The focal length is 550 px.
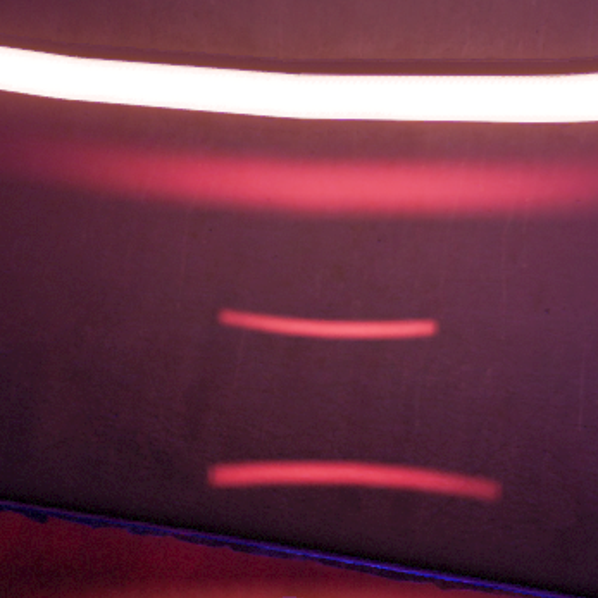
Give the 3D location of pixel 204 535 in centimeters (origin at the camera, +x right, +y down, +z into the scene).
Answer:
(-123, 308, 686)

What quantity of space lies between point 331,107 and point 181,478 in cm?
623

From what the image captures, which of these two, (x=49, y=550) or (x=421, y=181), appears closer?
(x=49, y=550)

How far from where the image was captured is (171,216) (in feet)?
29.3

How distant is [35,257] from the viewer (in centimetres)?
904

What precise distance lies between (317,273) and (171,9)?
15.5ft

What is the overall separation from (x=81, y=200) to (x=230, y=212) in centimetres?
238

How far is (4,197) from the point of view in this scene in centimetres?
940

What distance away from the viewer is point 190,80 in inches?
393

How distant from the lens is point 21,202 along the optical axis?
9.37 m

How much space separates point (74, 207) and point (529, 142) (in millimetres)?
6890

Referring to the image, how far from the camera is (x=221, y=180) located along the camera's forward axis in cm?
903

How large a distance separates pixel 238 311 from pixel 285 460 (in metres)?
2.31

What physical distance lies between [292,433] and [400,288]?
2.54 m

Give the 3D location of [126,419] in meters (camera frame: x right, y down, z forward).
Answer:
(-2.47, 1.78, 7.96)

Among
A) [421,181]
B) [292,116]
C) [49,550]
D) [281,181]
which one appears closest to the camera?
[49,550]

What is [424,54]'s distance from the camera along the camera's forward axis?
860 cm

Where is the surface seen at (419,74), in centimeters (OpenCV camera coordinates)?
(189, -335, 907)

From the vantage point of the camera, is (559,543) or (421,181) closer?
(559,543)

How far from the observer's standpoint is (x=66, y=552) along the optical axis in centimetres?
689

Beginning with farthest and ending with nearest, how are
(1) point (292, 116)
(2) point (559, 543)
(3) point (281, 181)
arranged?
(1) point (292, 116) → (3) point (281, 181) → (2) point (559, 543)

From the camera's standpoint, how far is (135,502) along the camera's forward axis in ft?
24.8

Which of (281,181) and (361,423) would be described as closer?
(361,423)
